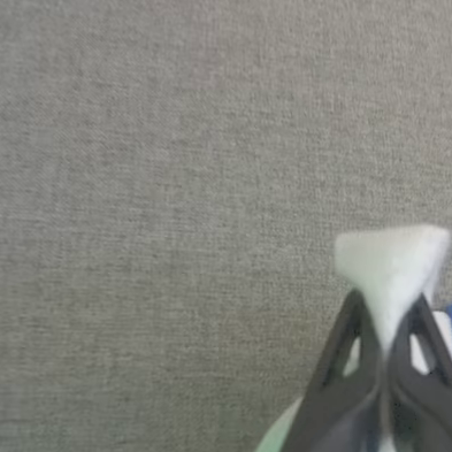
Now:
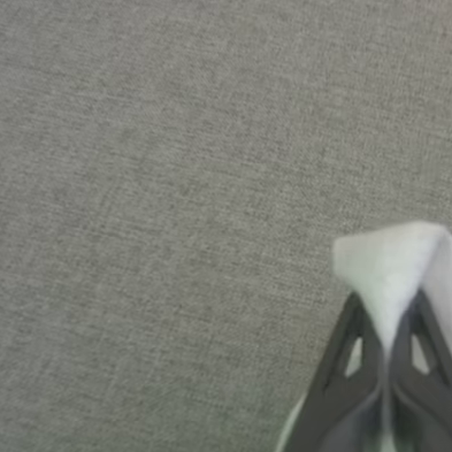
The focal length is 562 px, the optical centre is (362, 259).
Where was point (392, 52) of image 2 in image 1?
[43, 423]
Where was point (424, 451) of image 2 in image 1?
on the gripper
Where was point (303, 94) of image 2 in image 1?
out of view
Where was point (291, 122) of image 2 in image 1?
out of view
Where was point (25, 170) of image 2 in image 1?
out of view
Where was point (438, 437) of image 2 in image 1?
on the gripper
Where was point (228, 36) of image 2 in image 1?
out of view
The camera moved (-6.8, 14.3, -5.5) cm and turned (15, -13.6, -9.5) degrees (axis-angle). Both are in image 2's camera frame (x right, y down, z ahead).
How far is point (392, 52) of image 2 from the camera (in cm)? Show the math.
Match in image 1: (43, 423)
Lens distortion: too large to triangulate
Depth: about 20.0 cm
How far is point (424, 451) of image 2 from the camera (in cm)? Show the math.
Match in image 1: it moves with the camera, so can't triangulate
Depth: about 7.2 cm
